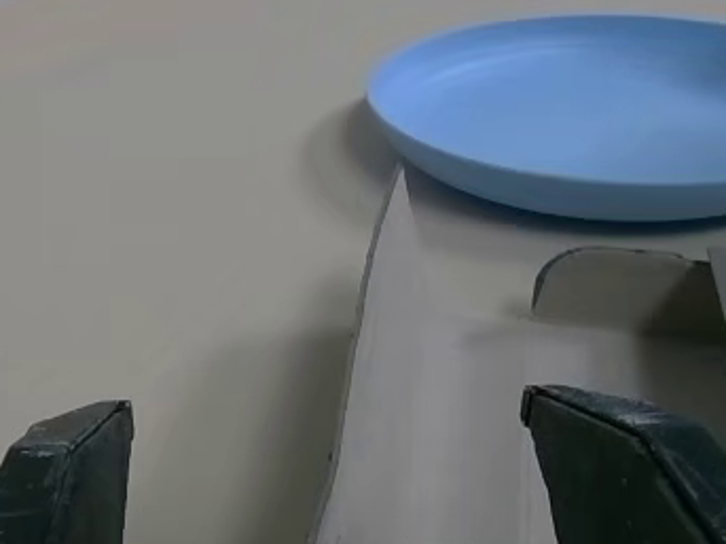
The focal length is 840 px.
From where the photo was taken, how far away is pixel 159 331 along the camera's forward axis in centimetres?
24.4

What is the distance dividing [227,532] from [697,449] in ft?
0.399

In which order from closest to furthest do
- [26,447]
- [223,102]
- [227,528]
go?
[26,447] → [227,528] → [223,102]

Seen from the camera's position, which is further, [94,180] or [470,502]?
[94,180]

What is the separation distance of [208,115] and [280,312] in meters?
0.165

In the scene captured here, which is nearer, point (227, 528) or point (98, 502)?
point (98, 502)

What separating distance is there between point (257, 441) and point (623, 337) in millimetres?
102

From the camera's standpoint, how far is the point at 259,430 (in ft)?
0.686

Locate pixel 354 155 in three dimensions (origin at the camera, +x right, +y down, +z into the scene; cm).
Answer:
(-0.4, -4.7, 34.8)

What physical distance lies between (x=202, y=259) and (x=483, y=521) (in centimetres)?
13.9

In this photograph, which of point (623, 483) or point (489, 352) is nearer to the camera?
point (623, 483)

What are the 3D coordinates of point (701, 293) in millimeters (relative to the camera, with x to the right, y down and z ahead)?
(84, 6, 224)

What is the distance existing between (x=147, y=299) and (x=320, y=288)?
5.5 centimetres

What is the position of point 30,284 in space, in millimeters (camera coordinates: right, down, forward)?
(-109, 4, 266)

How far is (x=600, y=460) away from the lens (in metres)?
0.091

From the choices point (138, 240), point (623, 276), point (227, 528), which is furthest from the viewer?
point (138, 240)

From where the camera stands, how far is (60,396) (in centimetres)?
21.8

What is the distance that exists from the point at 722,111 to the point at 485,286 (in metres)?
0.172

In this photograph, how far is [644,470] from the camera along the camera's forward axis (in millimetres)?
81

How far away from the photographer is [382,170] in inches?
13.25

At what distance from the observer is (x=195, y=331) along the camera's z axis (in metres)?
0.244

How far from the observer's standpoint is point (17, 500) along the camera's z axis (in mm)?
69

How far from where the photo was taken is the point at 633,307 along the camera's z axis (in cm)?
23.1
